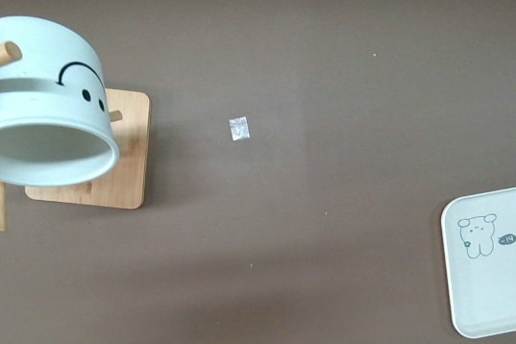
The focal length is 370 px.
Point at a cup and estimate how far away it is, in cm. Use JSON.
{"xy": [38, 99], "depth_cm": 23.2}
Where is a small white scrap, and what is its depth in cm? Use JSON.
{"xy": [238, 129], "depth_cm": 53.0}
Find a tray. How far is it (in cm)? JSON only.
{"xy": [504, 273], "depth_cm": 56.8}
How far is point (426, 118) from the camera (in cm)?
54.0
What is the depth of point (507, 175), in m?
0.554
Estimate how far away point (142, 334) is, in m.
0.554
